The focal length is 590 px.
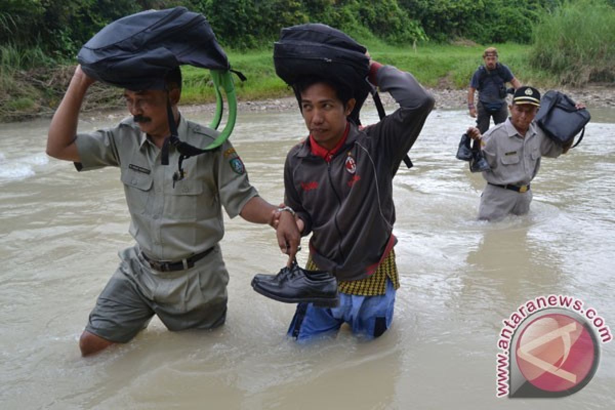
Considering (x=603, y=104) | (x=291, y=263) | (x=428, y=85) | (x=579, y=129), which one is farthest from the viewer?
(x=428, y=85)

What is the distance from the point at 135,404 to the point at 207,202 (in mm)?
984

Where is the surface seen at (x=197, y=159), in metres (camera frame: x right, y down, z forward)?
(-0.53, -0.22, 2.84)

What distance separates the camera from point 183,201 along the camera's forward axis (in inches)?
112

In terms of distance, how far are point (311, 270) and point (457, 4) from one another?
3129cm

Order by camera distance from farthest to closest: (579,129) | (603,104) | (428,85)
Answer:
(428,85), (603,104), (579,129)

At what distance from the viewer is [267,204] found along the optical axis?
2842 mm

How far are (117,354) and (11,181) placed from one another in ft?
18.8

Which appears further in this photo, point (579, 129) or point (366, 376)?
point (579, 129)

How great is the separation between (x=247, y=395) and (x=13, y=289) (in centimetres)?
222

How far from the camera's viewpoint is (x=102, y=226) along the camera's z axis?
5.57 meters

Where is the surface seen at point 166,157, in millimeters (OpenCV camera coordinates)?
(-643, -219, 2699)

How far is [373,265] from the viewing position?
2.96 metres

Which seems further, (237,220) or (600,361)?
(237,220)

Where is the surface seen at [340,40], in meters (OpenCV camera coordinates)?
(0.15, -0.75, 2.67)

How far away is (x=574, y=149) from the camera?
9.73m

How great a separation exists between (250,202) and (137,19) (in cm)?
96

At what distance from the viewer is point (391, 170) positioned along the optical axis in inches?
116

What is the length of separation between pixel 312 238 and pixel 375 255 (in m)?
0.33

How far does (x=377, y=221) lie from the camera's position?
9.43 feet

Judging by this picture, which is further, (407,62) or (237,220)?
(407,62)

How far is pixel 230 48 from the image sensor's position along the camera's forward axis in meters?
23.8

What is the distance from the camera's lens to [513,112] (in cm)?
524
